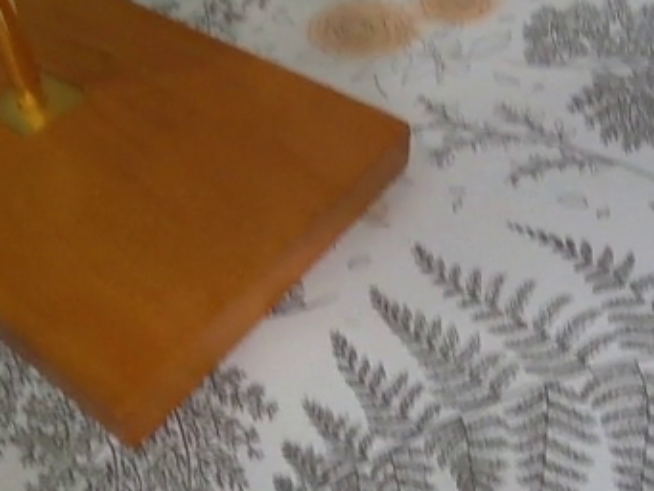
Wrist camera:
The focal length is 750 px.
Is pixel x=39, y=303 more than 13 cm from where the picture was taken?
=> Yes.
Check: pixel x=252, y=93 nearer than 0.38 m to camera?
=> Yes.
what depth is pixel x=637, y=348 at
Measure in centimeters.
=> 20
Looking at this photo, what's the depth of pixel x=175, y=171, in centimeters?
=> 21
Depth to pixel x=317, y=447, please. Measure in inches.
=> 7
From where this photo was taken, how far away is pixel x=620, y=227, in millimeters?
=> 222
